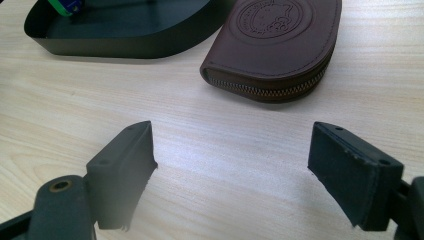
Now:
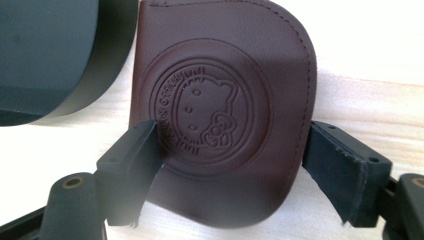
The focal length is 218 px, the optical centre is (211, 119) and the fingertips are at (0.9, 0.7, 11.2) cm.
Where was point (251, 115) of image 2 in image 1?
[301, 15]
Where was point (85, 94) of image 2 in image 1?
[190, 34]
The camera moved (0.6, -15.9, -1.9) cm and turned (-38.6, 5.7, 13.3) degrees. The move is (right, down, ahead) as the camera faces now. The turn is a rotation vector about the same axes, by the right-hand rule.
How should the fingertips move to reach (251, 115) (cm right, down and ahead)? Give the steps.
In image 1: (301, 15)
Lens distortion: small
Corrected for the turn = (301, 15) rotated by (38.6, -5.7, -13.3) degrees = (278, -361)
Disparity in y = -361 - 115 = -476 px
Pixels from centre = -361 - 119 = -480 px
Depth = (focal length × move down - pixels from centre × move ahead) / disparity = (218 × (-15.9) - (-480) × (-1.9)) / (-476) = (-3466.2 - 912) / (-476) = -4378.2 / (-476) = 9.2 cm
Right of the camera = (x - centre x) × depth / focal length = (251 - 211) × 9.2 / 218 = 1.7 cm
Down from the camera = (y - centre y) × depth / focal length = (115 - 119) × 9.2 / 218 = -0.2 cm
From the fingertips = (right, down, depth) - fingertips = (1.7, -0.2, 9.2) - (0.9, 0.7, 11.2) = (0.8, -0.9, -2.0) cm
Between the fingers? maybe
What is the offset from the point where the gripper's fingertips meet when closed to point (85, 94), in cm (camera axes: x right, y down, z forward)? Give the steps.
In image 1: (190, 34)
Lens distortion: small
Corrected for the turn = (190, 34) rotated by (38.6, -5.7, -13.3) degrees = (76, -241)
Disparity in y = -241 - 94 = -335 px
Pixels from centre = -241 - 119 = -360 px
Depth = (focal length × move down - pixels from centre × move ahead) / disparity = (218 × (-15.9) - (-360) × (-1.9)) / (-335) = (-3466.2 - 684) / (-335) = -4150.2 / (-335) = 12.4 cm
Right of the camera = (x - centre x) × depth / focal length = (85 - 211) × 12.4 / 218 = -7.2 cm
Down from the camera = (y - centre y) × depth / focal length = (94 - 119) × 12.4 / 218 = -1.4 cm
From the fingertips = (right, down, depth) - fingertips = (-7.2, -1.4, 12.4) - (0.9, 0.7, 11.2) = (-8.1, -2.1, 1.2) cm
Between the fingers? no
